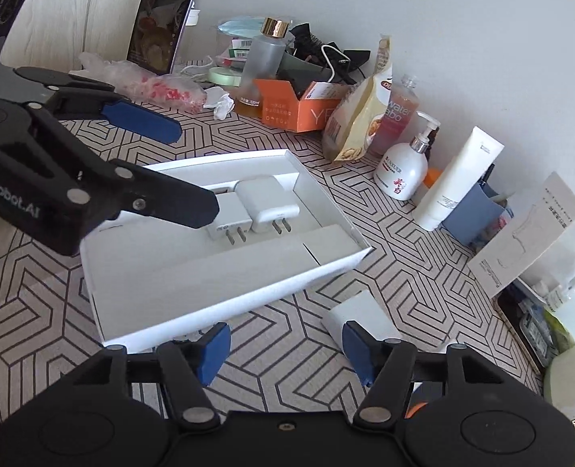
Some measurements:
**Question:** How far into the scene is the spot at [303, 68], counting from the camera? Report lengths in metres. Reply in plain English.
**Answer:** The scene depth at the spot at [303, 68] is 0.517 m.

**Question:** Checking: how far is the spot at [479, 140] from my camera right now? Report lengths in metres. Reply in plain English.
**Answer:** The distance between the lens and the spot at [479, 140] is 0.332 m.

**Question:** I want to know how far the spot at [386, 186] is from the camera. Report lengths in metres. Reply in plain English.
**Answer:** Measured from the camera, the spot at [386, 186] is 0.460 m away.

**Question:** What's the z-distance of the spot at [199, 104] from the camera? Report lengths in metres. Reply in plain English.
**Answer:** Relative to the camera, the spot at [199, 104] sits at a depth of 0.441 m.

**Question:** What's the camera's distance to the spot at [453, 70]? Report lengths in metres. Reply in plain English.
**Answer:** From the viewpoint of this photo, the spot at [453, 70] is 0.421 m away.

